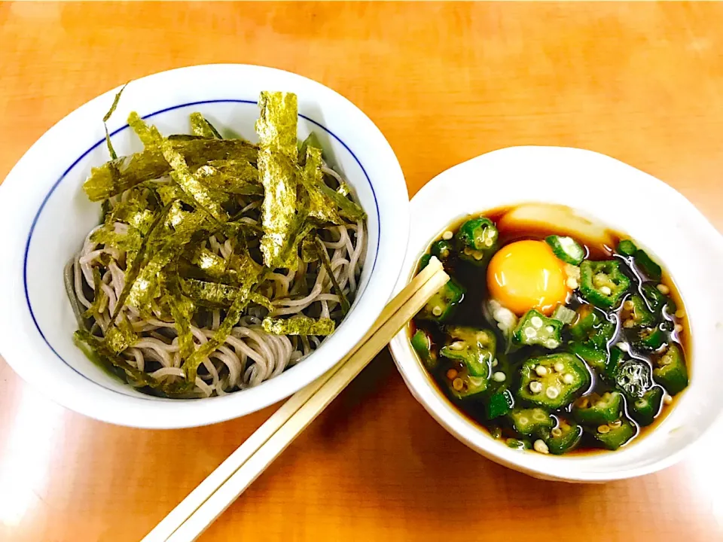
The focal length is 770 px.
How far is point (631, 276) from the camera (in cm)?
36.6
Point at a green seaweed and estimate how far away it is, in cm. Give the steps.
Position in the image: (279, 176)
Opposite edges: (277, 92), (280, 266)
Size in the image = √((280 - 277)² + (266 - 92)²) = 174 px
True size ≈ 6.4 cm
Depth = focal length × true size / size in the image = 770 × 6.4 / 174 = 28.3 cm
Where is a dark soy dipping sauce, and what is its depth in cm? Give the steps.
Position in the image: (520, 356)
Opposite edges: (413, 320), (689, 356)
Size in the image = √((689 - 413)² + (356 - 320)²) = 278 px
True size ≈ 13.0 cm
Depth = focal length × true size / size in the image = 770 × 13.0 / 278 = 36.0 cm
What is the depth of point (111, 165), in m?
0.291
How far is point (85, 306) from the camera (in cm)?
29.7
